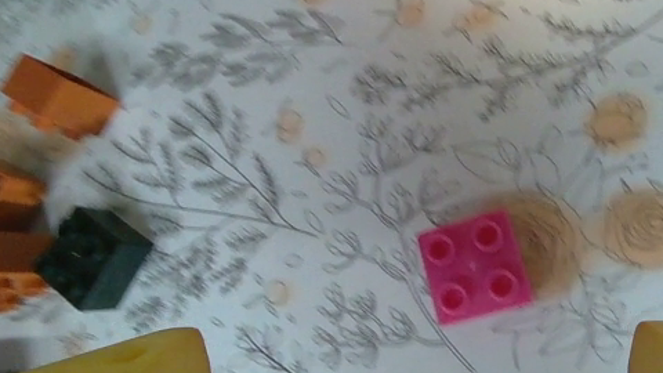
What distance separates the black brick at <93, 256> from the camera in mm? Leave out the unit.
208

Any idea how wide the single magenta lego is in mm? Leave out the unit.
31

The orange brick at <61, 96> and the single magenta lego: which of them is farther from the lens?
orange brick

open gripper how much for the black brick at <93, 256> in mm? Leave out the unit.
34

